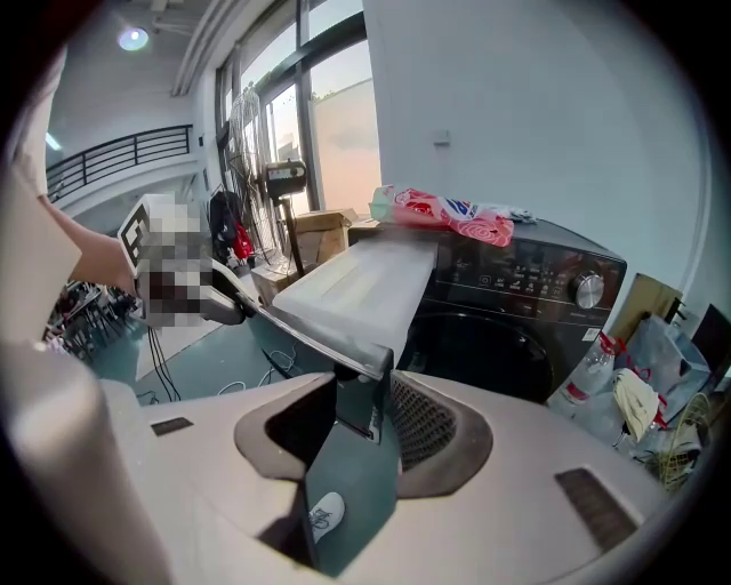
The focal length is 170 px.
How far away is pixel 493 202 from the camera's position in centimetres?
71.9

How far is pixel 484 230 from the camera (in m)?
0.243

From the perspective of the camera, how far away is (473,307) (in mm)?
300

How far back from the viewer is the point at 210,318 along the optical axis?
0.159 metres

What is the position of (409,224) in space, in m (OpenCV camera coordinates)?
(0.087, -0.131, 0.325)

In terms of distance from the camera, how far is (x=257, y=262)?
1382mm

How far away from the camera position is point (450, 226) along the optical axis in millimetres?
256

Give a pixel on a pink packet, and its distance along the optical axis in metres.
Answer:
[451, 214], 0.269 metres

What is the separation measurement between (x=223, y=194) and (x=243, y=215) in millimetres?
459

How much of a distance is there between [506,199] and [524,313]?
790 millimetres

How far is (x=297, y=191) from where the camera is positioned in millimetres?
688

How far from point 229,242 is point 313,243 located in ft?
6.401

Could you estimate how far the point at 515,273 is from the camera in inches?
9.24

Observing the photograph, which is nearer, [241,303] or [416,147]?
[241,303]

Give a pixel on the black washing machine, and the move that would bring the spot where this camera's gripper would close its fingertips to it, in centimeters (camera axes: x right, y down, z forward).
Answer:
[524, 297], offset (28.5, -4.0, 13.3)

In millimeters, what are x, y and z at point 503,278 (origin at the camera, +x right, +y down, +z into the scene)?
(233, -21, 248)

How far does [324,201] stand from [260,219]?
1390 mm

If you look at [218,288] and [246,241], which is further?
[246,241]

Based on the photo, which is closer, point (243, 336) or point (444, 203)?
point (444, 203)
